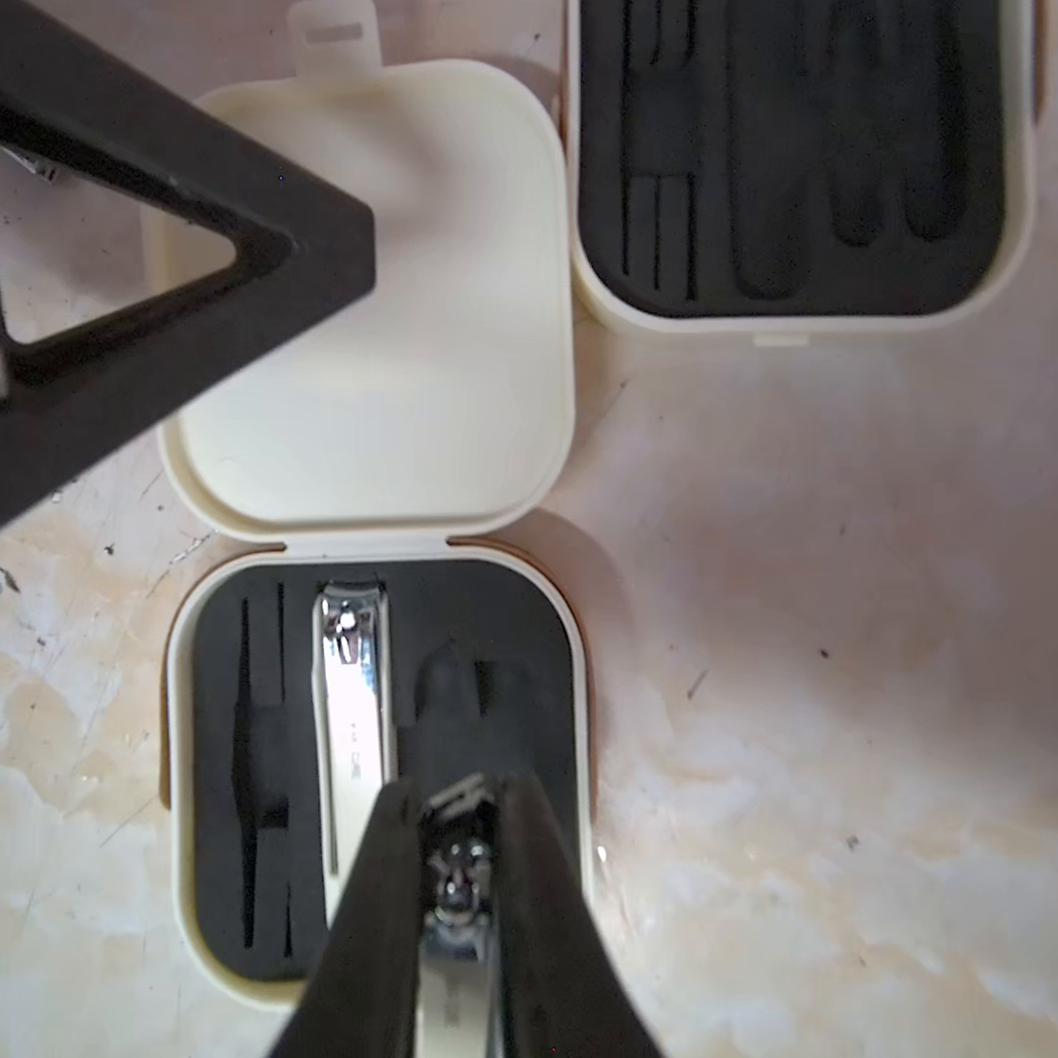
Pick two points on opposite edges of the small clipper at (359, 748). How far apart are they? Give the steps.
True span ≈ 1.9 cm
Edges: (318, 751), (393, 747)
Span in pixels = √((393 − 318)² + (751 − 747)²) = 75 px
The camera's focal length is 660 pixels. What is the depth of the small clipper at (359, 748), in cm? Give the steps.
Depth = focal length × true span / span in pixels = 660 × 1.9 / 75 = 16.7 cm
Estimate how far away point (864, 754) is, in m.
0.168
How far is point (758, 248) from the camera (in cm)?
16.6
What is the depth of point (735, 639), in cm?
17.3
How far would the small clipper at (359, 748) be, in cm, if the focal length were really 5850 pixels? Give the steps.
Depth = focal length × true span / span in pixels = 5850 × 1.9 / 75 = 148.2 cm
